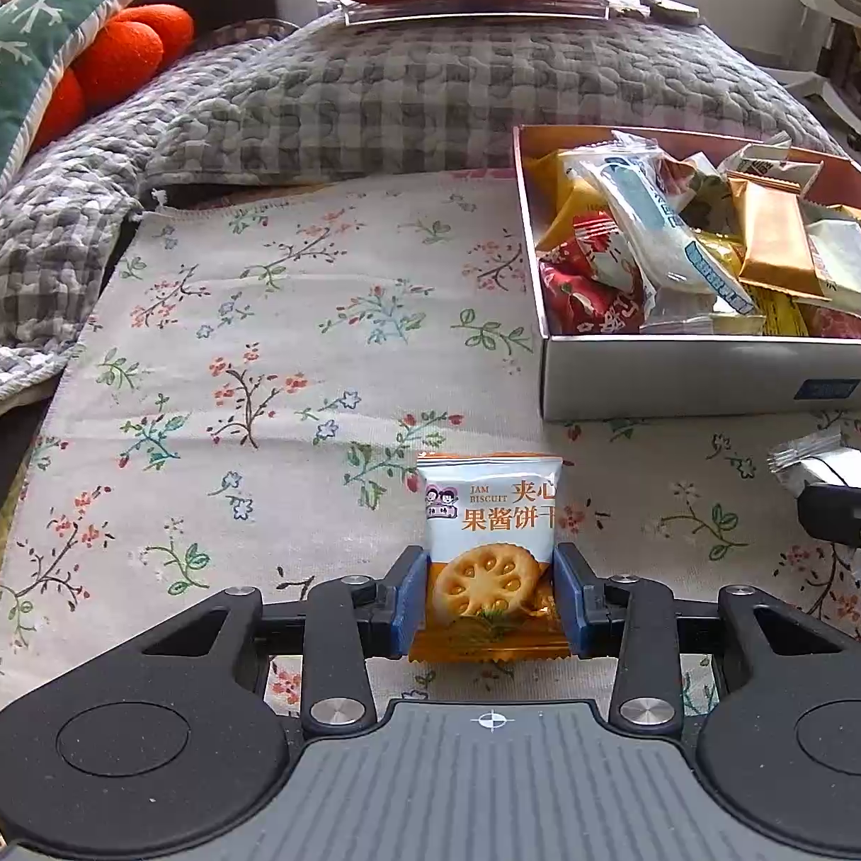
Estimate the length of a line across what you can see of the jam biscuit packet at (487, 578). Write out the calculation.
Real size ~ 6.3 cm
Edges: (486, 456), (489, 660)
Size in the image = sqrt((489 - 486)**2 + (660 - 456)**2) = 204 px
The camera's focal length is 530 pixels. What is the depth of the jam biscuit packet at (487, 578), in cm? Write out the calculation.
Depth = focal length * real size / size in the image = 530 * 6.3 / 204 = 16.4 cm
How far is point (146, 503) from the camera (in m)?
0.188
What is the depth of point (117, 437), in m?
0.207
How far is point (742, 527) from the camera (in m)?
0.184
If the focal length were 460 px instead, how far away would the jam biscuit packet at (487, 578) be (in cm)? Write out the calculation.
Depth = focal length * real size / size in the image = 460 * 6.3 / 204 = 14.2 cm
